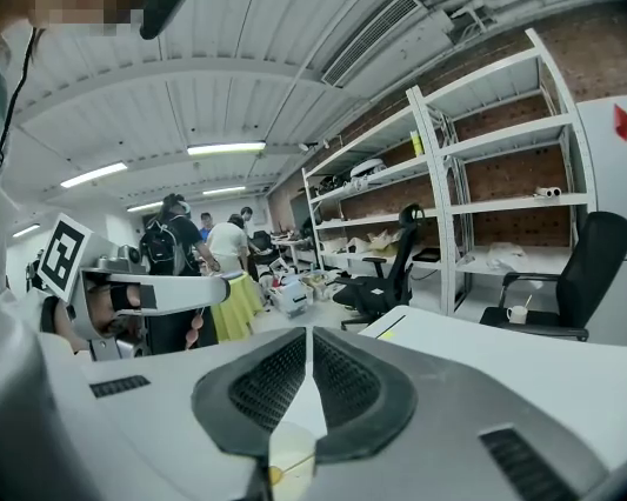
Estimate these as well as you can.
Quick one: depth of the point at 292,301? [feet] Round it. 7 ft
From this vantage point, how far off is the point at 277,171? [feet] Round it. 17 ft
Depth reading at the point at 213,181? [feet] Round it. 14 ft
If you stretched a string from the point at 277,171 straight to the point at 444,271, how long would it be? [feet] Round it. 17 ft
What's the distance to the point at 269,322 from the camera position? [feet] Round it. 7 ft
So how far is the point at 305,88 from the point at 269,322? [feet] Round it. 10 ft
Straight-line distance, the point at 213,181 to the point at 392,135? [feet] Round it. 15 ft
Would the point at 392,135 be more than 7.8 ft from the camera in this shot? No
